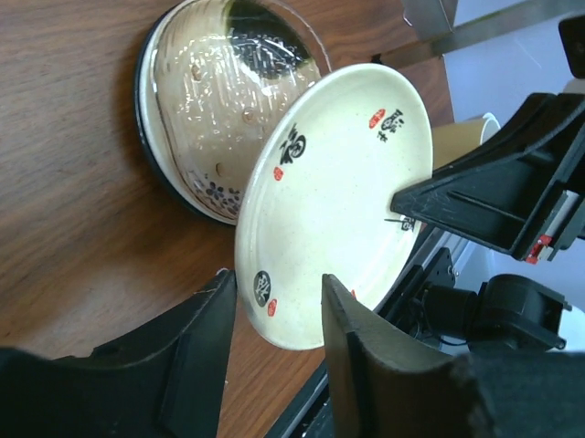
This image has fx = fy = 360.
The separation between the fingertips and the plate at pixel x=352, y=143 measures 90 mm.
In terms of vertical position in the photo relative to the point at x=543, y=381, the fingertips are further up.
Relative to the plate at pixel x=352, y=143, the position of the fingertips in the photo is lower.
